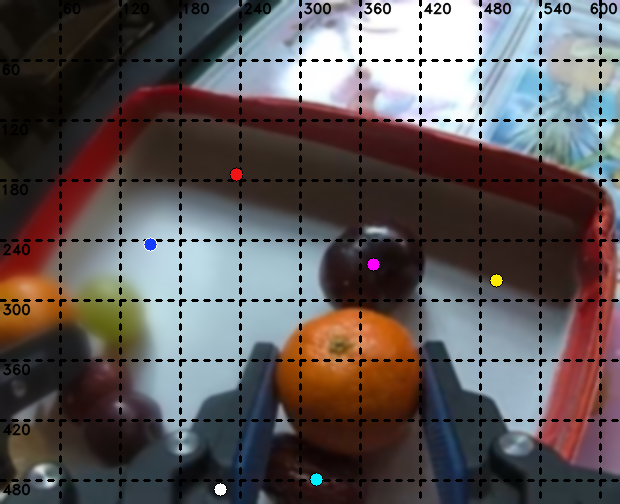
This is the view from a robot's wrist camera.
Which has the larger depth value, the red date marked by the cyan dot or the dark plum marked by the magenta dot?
dark plum
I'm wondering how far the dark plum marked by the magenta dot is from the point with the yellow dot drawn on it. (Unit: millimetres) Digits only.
41
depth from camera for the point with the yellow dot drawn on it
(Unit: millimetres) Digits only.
136
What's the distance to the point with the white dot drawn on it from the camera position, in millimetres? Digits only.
73
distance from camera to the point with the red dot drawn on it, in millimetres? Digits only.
188
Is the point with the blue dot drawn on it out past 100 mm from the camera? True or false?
true
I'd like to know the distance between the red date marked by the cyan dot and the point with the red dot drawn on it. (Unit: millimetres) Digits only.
124
